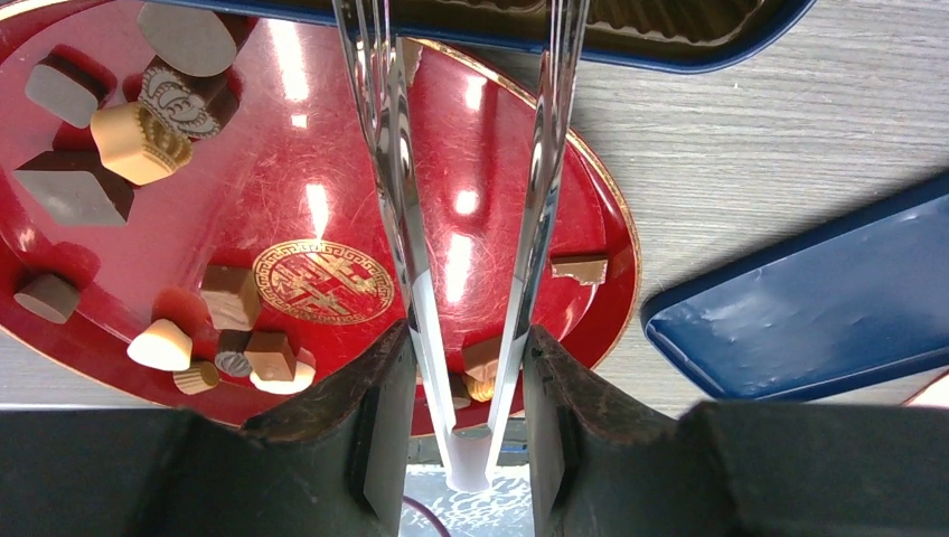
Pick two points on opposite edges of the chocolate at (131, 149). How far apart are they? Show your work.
Real span: about 2.4 cm
Edges: (114, 173), (157, 116)
Span in pixels = sqrt((157 - 114)^2 + (173 - 116)^2) = 71 px
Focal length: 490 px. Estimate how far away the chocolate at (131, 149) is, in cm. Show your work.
Distance = focal length * real span / span in pixels = 490 * 2.4 / 71 = 16.6 cm
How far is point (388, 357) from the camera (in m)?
0.11
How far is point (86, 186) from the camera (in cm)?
17.1
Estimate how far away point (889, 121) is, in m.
0.18
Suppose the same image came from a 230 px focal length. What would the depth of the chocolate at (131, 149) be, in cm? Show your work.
Distance = focal length * real span / span in pixels = 230 * 2.4 / 71 = 7.8 cm
